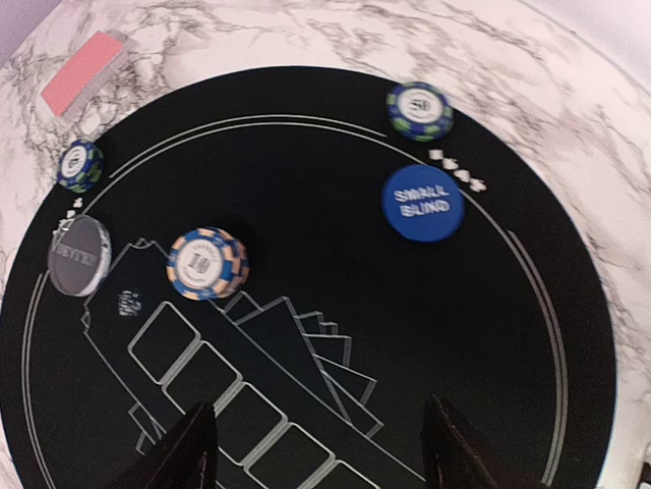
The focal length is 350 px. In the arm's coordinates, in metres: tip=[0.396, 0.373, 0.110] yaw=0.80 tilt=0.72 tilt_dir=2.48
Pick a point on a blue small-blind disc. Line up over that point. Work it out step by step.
Blue small-blind disc: at (421, 198)
Going straight down, the gripper lands at: (335, 379)
Gap right in the image ≈ 0.054 m
Gap up in the image ≈ 0.102 m
Image right, in the arm's axes = (cos(yaw), sin(yaw)) = (cos(0.80), sin(0.80)) = (0.697, 0.717)
Image up, in the arm's axes = (-sin(yaw), cos(yaw)) = (-0.717, 0.697)
Move = gap right × image right + gap up × image up = 0.054 × (0.697, 0.717) + 0.102 × (-0.717, 0.697) = (-0.035, 0.110) m
New position = tip + move = (0.396, 0.373) + (-0.035, 0.110) = (0.361, 0.483) m
Length of the move = √((-0.035)² + 0.110²) = 0.115 m
Lined up already (within 0.02 m)? 0.115 ≥ 0.02, so no
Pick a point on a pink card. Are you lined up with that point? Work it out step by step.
Pink card: at (100, 50)
Going straight down, the gripper lands at: (335, 379)
Gap right in the image ≈ -0.212 m
Gap up in the image ≈ 0.268 m
Image right, in the arm's axes = (cos(yaw), sin(yaw)) = (cos(0.80), sin(0.80)) = (0.697, 0.717)
Image up, in the arm's axes = (-sin(yaw), cos(yaw)) = (-0.717, 0.697)
Move = gap right × image right + gap up × image up = -0.212 × (0.697, 0.717) + 0.268 × (-0.717, 0.697) = (-0.340, 0.035) m
New position = tip + move = (0.396, 0.373) + (-0.340, 0.035) = (0.056, 0.408) m
Length of the move = √((-0.340)² + 0.035²) = 0.342 m
Lined up (within 0.02 m)? 0.342 ≥ 0.02, so no
